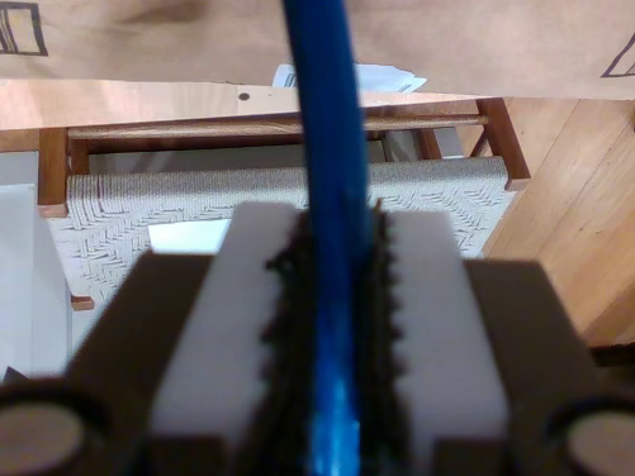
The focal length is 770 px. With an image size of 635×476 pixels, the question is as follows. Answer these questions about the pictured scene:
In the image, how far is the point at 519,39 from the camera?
38.5cm

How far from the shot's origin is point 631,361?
3.466m

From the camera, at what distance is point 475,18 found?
14.55 inches

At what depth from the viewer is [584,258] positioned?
2.723m

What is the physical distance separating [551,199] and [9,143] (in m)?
1.532

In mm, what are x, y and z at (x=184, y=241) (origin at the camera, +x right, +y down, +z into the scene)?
(-254, 6, 1495)

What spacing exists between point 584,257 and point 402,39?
2515mm

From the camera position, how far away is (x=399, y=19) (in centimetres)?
36.5

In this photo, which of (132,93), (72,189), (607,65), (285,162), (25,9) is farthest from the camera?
(285,162)

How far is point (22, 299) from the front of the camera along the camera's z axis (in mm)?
1656

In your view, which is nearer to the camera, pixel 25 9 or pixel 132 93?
pixel 25 9

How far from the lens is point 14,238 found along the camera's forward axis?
1741 millimetres

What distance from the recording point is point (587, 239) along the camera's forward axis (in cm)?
260.7

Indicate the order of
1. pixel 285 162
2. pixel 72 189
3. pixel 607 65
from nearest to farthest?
pixel 607 65 → pixel 72 189 → pixel 285 162

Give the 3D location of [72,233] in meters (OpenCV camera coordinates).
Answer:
(-0.436, -0.008, 1.415)

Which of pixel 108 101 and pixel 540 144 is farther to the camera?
pixel 540 144

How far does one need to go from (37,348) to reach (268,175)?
61.7 cm

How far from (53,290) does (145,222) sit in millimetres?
422

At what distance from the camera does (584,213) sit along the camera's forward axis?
245.7cm

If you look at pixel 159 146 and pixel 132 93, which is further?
pixel 159 146

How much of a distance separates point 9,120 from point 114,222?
87.9 cm

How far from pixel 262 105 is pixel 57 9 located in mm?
249

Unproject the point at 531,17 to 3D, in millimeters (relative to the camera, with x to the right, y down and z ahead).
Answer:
(105, -108, 373)
